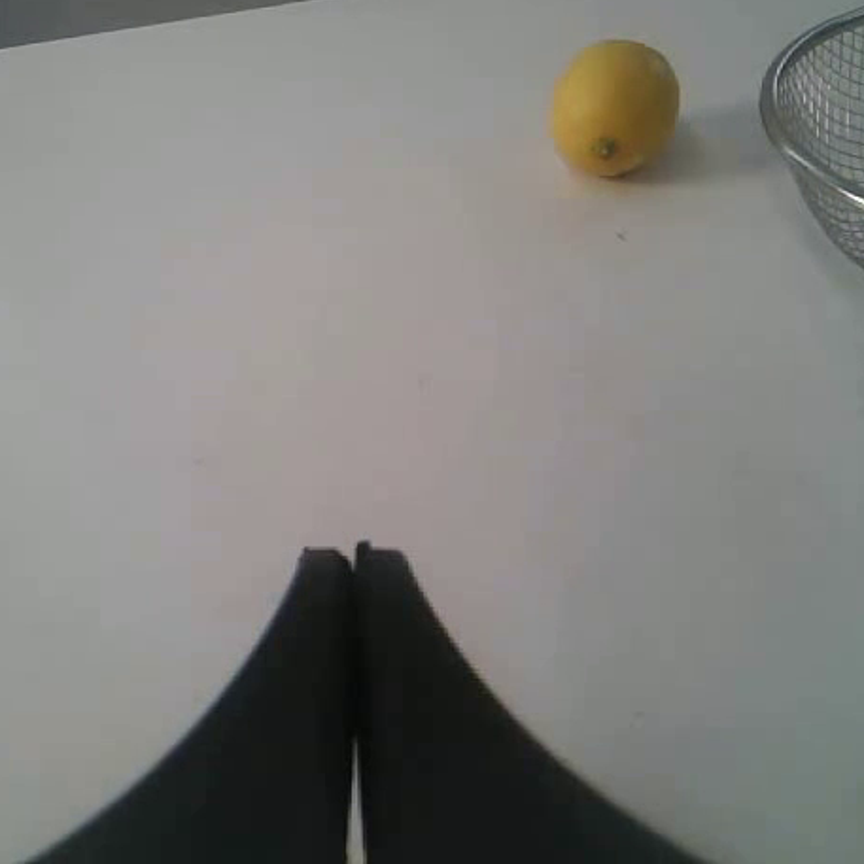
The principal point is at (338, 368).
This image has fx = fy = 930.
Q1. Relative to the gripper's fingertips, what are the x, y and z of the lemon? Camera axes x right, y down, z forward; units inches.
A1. 4.6, -5.9, 11.1

